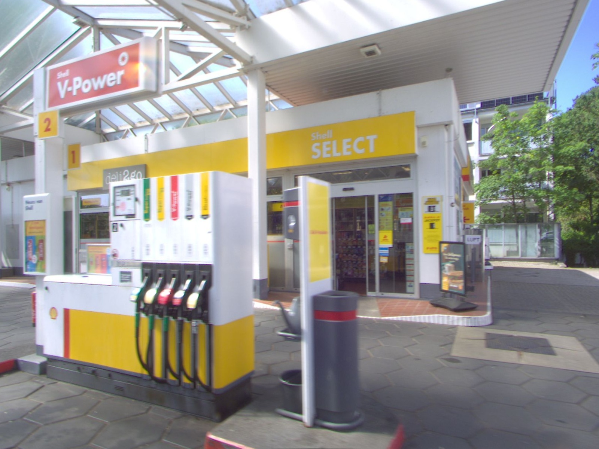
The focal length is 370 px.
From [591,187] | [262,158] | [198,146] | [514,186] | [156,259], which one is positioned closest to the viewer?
[156,259]

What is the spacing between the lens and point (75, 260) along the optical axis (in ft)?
14.5

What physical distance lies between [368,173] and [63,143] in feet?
21.8

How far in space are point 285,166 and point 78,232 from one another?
4.90m

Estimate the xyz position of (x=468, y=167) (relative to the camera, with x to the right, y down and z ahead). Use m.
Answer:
(5.40, -1.77, 11.61)

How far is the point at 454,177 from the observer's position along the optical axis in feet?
23.4

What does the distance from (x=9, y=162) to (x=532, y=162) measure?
23403 millimetres

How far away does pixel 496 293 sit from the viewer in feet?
29.0

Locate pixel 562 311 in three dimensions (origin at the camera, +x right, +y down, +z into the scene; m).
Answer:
(5.08, 1.61, 6.89)

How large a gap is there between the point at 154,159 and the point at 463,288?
858cm

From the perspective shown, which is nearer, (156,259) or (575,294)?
(156,259)

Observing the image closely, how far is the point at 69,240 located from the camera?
4429 mm

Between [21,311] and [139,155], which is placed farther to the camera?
[139,155]

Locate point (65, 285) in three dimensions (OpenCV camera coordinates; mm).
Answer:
(-2383, 601, 3823)

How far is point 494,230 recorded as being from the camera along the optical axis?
20281mm

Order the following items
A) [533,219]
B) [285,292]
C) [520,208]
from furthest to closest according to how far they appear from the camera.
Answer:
[533,219] > [520,208] > [285,292]

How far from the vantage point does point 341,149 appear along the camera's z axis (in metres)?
7.83

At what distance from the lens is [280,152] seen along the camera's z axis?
858 cm

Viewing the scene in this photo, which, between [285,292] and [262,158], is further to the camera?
[285,292]

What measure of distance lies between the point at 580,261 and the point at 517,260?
14.5 metres

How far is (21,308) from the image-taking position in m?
7.76

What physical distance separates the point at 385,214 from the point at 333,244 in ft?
16.7

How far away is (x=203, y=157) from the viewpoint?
967 centimetres
